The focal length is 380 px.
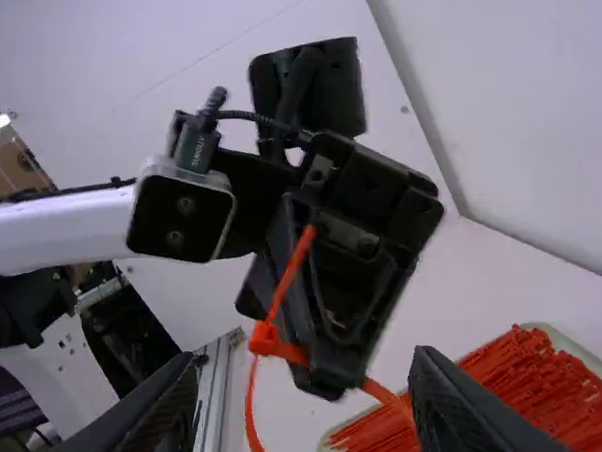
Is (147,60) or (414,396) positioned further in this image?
(147,60)

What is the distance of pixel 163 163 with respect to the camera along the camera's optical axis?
0.539ft

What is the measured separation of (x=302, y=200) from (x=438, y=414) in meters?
0.10

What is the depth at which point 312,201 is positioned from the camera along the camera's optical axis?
0.17 m

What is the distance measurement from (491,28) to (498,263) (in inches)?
16.00

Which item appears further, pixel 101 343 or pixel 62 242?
pixel 101 343

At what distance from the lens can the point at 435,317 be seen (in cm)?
66.5

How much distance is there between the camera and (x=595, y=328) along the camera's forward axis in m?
0.49

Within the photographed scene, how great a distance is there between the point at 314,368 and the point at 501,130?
68.4 cm

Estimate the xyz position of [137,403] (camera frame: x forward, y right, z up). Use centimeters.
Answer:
(6.6, -2.9, -3.2)

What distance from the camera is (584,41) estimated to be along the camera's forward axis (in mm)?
436

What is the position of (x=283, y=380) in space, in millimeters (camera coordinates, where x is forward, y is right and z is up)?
(719, -34, -296)

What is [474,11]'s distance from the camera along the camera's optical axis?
57.7 cm

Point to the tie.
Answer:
(268,334)

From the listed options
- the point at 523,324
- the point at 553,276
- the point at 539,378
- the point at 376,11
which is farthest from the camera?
the point at 376,11

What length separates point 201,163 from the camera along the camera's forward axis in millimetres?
169

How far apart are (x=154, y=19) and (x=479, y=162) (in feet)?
2.36

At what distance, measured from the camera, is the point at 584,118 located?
484 mm
